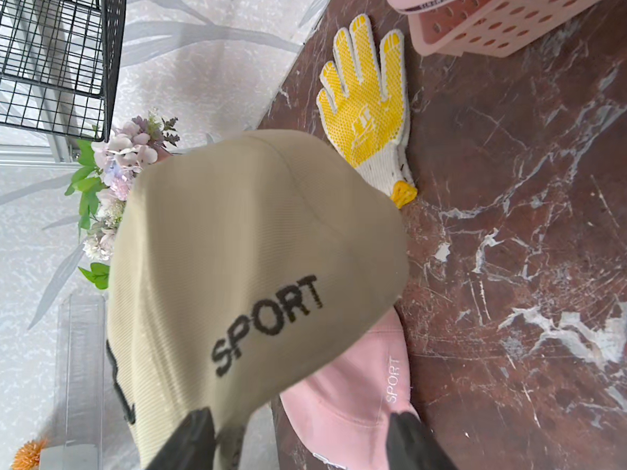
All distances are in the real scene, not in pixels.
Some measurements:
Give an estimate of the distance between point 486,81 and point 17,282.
Roughly 85.4 cm.

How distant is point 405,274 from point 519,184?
It's about 21.5 cm.

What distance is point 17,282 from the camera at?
Its depth is about 68.5 cm.

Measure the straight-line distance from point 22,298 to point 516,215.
approx 84.4 cm

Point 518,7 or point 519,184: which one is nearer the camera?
point 518,7

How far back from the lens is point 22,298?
68.2 cm or so.

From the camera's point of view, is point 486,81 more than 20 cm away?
yes

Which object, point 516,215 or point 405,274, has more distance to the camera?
point 516,215

